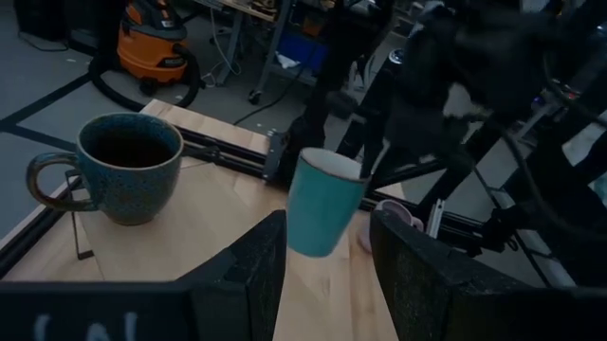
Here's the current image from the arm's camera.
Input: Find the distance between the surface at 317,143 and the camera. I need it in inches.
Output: 26.0 in
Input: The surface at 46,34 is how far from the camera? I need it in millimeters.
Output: 2350 mm
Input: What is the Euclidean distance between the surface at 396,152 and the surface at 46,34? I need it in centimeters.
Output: 308.3 cm
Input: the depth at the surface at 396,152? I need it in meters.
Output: 0.357 m
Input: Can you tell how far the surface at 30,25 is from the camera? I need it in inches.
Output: 90.6 in
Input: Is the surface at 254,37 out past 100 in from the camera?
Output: Yep
